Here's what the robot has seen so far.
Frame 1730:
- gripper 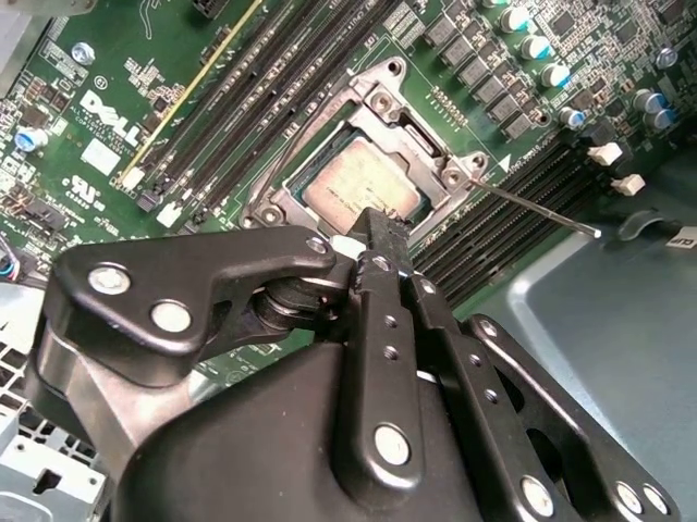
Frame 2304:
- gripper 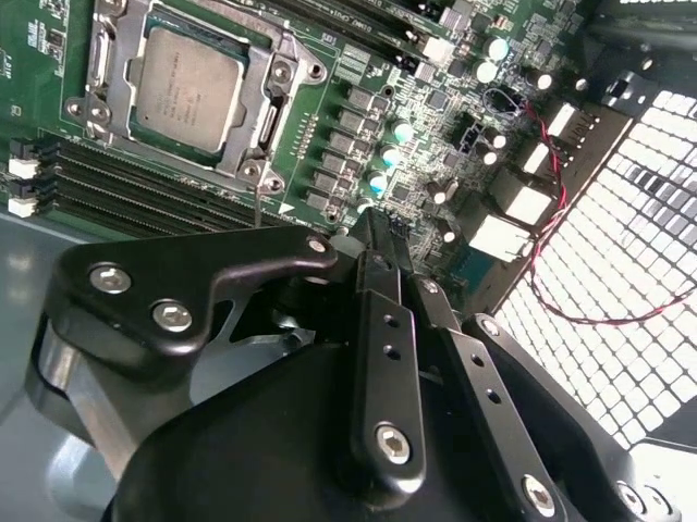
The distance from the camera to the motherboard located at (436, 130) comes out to 198 millimeters.
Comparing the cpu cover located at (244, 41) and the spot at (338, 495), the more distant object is the cpu cover located at (244, 41).
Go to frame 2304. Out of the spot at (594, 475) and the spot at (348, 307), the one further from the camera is the spot at (348, 307).
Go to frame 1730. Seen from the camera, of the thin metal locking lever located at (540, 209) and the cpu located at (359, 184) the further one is the cpu.
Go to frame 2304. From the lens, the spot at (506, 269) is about 206 millimeters away.
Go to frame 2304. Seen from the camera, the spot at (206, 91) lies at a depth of 183 millimeters.
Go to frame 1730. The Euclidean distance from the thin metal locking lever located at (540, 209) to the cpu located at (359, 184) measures 76 millimeters.
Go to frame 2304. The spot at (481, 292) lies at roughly 220 millimeters from the camera.
